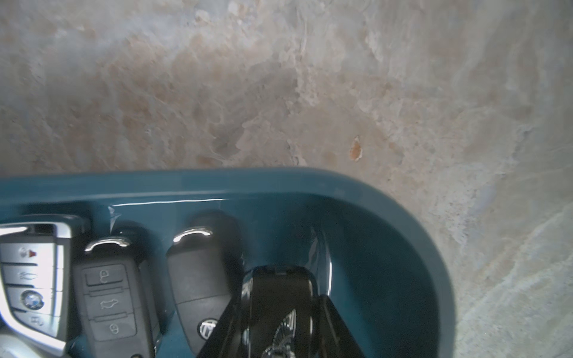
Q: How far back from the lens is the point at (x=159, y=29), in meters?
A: 0.104 m
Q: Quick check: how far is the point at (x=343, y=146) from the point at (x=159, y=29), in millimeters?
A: 114 mm
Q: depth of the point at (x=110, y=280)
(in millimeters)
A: 105 mm
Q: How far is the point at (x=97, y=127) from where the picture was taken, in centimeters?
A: 11.0 cm
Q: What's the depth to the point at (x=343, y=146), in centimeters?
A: 11.7 cm
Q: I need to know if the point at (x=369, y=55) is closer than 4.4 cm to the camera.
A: no
